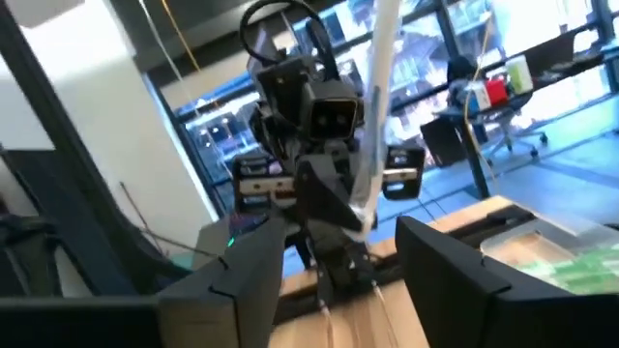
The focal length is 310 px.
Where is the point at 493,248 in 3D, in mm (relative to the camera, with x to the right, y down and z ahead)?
(329, 139, 572)

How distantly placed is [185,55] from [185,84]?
0.306 metres

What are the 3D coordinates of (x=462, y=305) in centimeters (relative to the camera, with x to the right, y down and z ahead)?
(3.1, 2.8, 6.6)

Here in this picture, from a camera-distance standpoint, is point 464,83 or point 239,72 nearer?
point 464,83

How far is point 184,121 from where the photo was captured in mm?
3562

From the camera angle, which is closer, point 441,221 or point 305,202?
point 305,202

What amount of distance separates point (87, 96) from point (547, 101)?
5056mm

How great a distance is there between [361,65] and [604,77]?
273.4 cm

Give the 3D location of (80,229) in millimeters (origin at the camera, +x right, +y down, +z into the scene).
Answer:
(-1890, 448, 2481)

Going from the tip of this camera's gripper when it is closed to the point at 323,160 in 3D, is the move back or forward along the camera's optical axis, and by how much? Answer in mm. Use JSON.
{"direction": "forward", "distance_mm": 161}

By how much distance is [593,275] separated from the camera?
356 mm

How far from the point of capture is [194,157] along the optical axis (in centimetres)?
363.3

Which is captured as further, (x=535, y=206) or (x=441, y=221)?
(x=535, y=206)

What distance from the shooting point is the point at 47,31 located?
10.382 ft

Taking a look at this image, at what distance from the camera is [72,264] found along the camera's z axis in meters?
2.360

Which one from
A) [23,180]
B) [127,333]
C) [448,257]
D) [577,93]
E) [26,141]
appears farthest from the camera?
[577,93]

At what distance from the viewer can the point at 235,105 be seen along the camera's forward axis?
11.598 feet

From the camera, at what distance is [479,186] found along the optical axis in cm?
259.9

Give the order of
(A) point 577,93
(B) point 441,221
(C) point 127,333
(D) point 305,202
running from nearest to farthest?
1. (C) point 127,333
2. (D) point 305,202
3. (B) point 441,221
4. (A) point 577,93

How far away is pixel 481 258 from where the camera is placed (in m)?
0.072

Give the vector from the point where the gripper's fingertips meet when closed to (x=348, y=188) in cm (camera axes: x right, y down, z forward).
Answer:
(1.7, -0.7, 14.8)

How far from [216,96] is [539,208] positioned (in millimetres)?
3190

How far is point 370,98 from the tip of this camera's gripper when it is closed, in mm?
73

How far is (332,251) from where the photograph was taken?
1.967 feet

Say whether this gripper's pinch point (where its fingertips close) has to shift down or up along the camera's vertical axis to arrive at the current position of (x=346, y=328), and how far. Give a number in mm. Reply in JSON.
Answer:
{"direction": "down", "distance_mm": 250}

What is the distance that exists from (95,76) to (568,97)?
5.191 m

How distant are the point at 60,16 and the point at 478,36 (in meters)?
4.385
